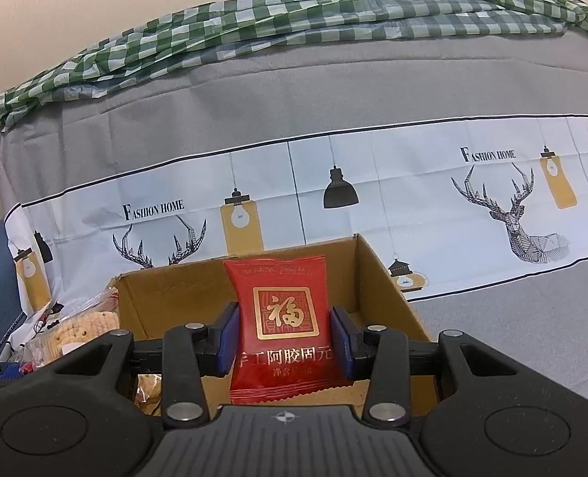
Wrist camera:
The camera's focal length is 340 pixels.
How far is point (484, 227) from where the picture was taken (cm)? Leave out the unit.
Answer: 52.5
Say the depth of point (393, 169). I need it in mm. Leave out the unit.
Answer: 559
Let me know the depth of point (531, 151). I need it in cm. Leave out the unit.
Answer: 54.7
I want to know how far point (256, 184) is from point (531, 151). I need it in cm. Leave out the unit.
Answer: 54.2
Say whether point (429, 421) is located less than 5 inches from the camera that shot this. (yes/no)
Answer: Yes
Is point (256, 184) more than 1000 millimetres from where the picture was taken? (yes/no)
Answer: No
